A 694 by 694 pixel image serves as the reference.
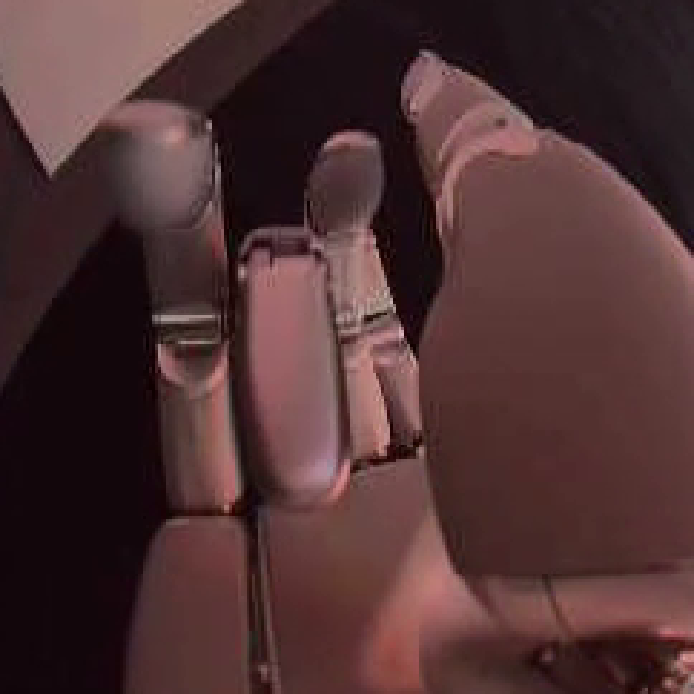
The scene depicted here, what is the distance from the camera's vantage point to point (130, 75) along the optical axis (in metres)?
0.17

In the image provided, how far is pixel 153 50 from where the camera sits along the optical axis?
0.581ft

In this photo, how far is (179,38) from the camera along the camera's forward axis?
18.8 centimetres

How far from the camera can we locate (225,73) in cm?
25.9
